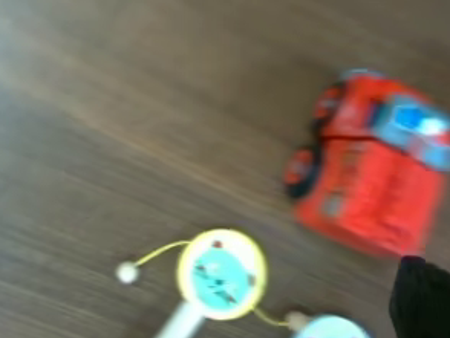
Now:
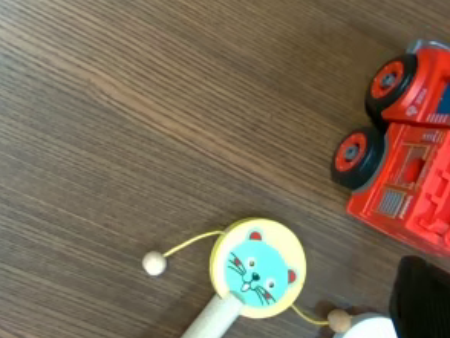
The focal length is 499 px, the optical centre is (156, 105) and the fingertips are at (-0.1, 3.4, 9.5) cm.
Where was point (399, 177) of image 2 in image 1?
[336, 184]
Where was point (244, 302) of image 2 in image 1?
[208, 305]
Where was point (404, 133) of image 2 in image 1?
[339, 147]
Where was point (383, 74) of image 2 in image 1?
[322, 99]
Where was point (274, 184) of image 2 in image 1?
[234, 199]
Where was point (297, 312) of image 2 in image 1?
[259, 315]
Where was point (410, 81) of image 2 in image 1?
[342, 103]
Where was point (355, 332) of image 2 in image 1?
[312, 331]
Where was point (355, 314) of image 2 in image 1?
[311, 314]
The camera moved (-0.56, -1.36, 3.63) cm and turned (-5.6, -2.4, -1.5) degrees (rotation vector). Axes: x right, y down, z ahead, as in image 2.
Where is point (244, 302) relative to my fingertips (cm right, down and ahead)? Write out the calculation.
Same point in image 1: (208, 305)
Lens distortion: small
Without the rotation = (208, 305) rotated by (5.6, 2.4, 1.5) degrees = (223, 253)
Parallax in y = 253 - 302 = -49 px
Pixels from centre = 253 - 105 = 148 px
Depth = (focal length · move down - pixels from centre · move ahead) / parallax = (499 · (-1.36) - 148 · 3.63) / (-49) = (-678.64 - 537.24) / (-49) = -1215.88 / (-49) = 24.8 cm
Right of the camera = (x - centre x) · depth / focal length = (244 - 156) · 24.8 / 499 = 4.4 cm
Down from the camera = (y - centre y) · depth / focal length = (302 - 105) · 24.8 / 499 = 9.8 cm
Offset = (right, down, depth) - fingertips = (4.4, 9.8, 24.8) - (-0.1, 3.4, 9.5) = (4.5, 6.4, 15.3) cm
Between the fingers? no
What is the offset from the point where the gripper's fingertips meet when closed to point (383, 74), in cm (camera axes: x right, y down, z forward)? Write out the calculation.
Same point in image 1: (322, 99)
Lens distortion: small
Without the rotation = (322, 99) rotated by (5.6, 2.4, 1.5) degrees = (347, 54)
Parallax in x = 347 - 383 = -36 px
Pixels from centre = 347 - 156 = 191 px
Depth = (focal length · move right - pixels from centre · move ahead) / parallax = (499 · (-0.56) - 191 · 3.63) / (-36) = (-279.44 - 693.33) / (-36) = -972.77 / (-36) = 27.0 cm
Right of the camera = (x - centre x) · depth / focal length = (383 - 156) · 27.0 / 499 = 12.3 cm
Down from the camera = (y - centre y) · depth / focal length = (74 - 105) · 27.0 / 499 = -1.7 cm
Offset = (right, down, depth) - fingertips = (12.3, -1.7, 27.0) - (-0.1, 3.4, 9.5) = (12.4, -5.1, 17.5) cm
Between the fingers? no
